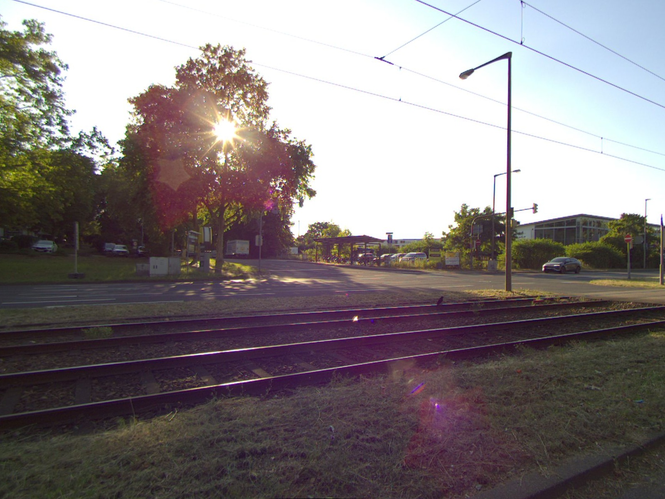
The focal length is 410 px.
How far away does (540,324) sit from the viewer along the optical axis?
9.59 metres

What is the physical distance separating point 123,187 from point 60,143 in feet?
66.3

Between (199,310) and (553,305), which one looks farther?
(553,305)

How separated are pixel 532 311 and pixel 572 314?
1111mm

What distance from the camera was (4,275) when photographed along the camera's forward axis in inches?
869

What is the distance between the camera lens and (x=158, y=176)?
2825 centimetres

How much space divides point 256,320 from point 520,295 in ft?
34.1

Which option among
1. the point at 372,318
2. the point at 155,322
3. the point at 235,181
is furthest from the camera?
the point at 235,181

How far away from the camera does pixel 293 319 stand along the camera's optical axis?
9.81 m

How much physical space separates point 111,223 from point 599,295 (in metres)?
77.9

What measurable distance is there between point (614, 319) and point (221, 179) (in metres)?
33.1

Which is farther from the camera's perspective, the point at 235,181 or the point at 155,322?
the point at 235,181

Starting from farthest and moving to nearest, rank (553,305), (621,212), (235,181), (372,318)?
(621,212) → (235,181) → (553,305) → (372,318)

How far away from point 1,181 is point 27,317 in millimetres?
25522

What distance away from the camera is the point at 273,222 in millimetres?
75241

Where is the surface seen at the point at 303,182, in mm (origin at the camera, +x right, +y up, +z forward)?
(-3368, 7322, 46418)

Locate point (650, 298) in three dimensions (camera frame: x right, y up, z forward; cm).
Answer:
(1087, -161, 1440)

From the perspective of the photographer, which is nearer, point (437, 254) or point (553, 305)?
point (553, 305)

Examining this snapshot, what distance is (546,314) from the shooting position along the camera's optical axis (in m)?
10.3

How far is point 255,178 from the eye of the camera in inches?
1634

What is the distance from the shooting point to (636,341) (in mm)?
6850

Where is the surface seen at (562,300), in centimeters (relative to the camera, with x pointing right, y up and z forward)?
(771, -163, 1399)

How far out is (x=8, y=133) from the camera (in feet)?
73.6
